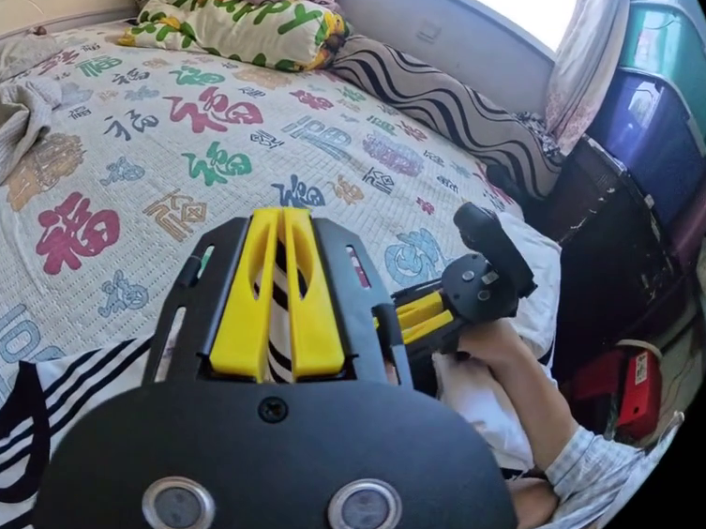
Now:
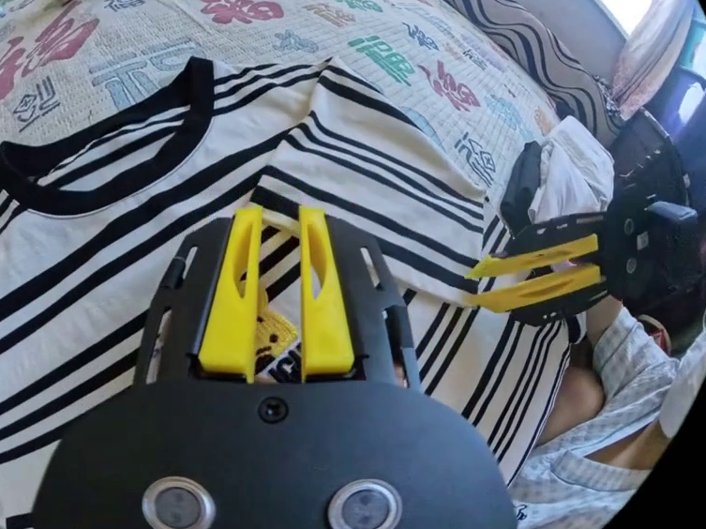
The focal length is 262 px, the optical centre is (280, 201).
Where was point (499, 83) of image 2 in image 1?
[410, 203]
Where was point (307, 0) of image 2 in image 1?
[152, 192]
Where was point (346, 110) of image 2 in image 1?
hidden
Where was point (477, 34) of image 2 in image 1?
[387, 119]
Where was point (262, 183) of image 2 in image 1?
hidden
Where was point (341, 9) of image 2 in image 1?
[193, 194]
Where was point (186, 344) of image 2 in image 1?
on the gripper
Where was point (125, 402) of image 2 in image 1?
on the gripper
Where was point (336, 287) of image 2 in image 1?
moved
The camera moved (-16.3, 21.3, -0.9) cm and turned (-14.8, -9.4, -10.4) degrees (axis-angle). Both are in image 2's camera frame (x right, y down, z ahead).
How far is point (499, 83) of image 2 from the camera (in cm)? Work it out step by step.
In image 1: (410, 203)
Lens distortion: too large to triangulate
Depth ≈ 45.1 cm
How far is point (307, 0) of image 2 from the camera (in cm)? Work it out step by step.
In image 1: (152, 192)
Lens distortion: too large to triangulate
Depth ≈ 38.3 cm
